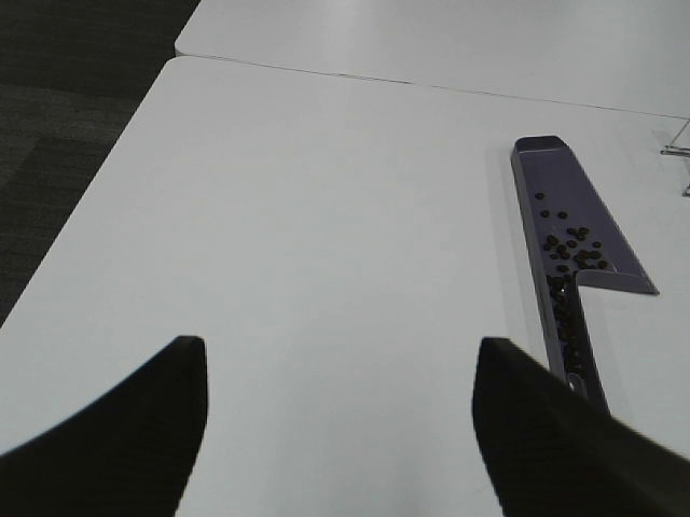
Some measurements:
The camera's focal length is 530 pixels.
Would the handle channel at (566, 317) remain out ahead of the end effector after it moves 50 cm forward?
No.
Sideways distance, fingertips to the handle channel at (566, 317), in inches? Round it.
Right 7 in.
